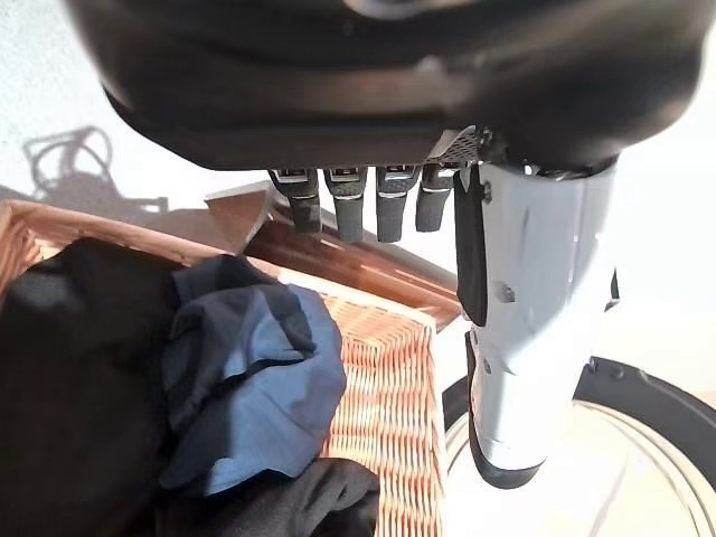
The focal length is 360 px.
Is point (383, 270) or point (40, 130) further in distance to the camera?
point (40, 130)

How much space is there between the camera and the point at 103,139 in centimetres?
51.4

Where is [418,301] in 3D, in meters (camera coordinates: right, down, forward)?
(0.053, 0.043, 0.385)

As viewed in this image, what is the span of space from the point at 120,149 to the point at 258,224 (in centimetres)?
38.8

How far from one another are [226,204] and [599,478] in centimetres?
64.4

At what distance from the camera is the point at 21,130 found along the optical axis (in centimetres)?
46.7

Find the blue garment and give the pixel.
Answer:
[252, 392]

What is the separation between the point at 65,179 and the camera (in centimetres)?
48.9

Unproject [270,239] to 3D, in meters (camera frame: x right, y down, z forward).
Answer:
(-0.082, -0.018, 0.298)

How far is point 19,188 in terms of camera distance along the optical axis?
1.522 ft

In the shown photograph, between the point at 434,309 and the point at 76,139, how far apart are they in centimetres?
53.4

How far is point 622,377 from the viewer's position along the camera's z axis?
0.407 m

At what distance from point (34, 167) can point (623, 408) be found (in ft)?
2.536

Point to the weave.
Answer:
(386, 370)

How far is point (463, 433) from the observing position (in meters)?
0.406

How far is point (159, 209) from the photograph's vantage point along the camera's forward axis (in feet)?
1.793

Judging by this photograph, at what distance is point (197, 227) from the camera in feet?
1.882
